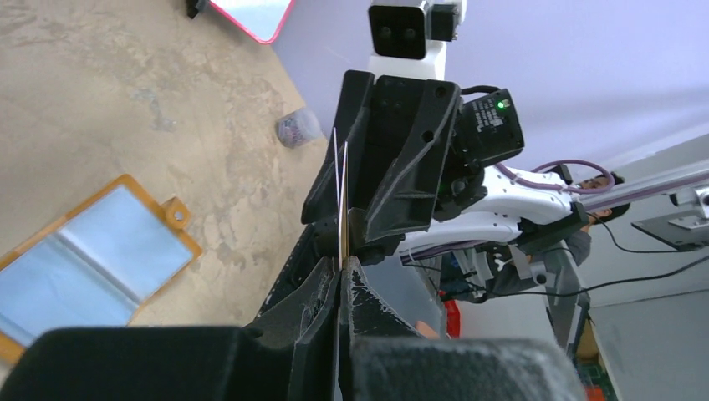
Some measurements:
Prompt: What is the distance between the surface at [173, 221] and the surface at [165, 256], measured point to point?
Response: Roughly 36 millimeters.

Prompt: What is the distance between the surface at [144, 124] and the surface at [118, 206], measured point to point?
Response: Roughly 126 millimeters.

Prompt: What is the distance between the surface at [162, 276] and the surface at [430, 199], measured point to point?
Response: Roughly 264 millimeters.

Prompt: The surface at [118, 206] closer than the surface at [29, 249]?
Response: No.

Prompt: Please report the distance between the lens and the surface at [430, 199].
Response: Roughly 253 millimeters.

